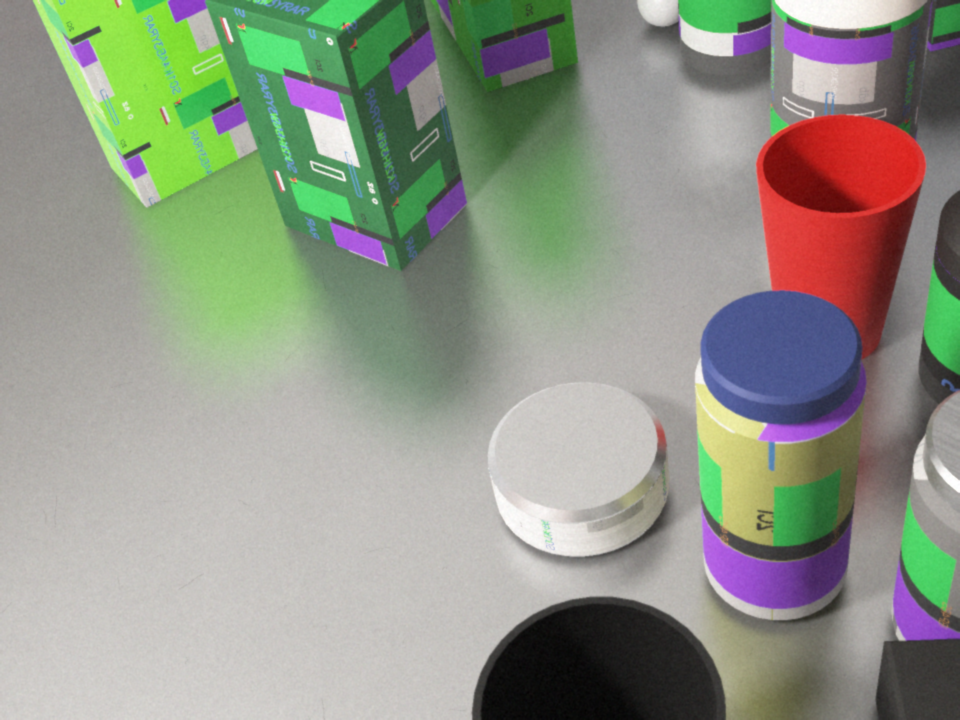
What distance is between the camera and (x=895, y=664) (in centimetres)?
46.7

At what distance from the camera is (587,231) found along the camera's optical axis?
0.739 meters

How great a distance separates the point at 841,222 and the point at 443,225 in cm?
27.7

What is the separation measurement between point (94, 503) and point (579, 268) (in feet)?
0.979

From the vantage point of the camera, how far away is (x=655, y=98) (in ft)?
2.686

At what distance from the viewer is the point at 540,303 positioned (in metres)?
0.703

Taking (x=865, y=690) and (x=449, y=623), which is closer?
(x=865, y=690)

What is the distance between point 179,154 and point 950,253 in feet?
1.625

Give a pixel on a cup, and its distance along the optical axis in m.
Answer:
(840, 182), 0.621 m

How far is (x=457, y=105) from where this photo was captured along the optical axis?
84.9cm

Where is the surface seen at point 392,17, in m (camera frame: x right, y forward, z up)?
(-0.046, 0.654, 0.181)

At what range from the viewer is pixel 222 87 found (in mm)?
808

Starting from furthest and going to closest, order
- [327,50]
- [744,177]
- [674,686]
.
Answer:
[744,177] → [327,50] → [674,686]

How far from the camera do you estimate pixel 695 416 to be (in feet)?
2.064

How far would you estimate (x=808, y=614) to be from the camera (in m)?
0.536

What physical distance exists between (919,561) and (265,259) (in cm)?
44.5

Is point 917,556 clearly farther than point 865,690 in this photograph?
No

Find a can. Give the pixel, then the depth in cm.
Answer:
(579, 468), 57.4 cm

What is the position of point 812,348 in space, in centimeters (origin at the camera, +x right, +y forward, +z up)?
(12.1, 45.1, 0.4)
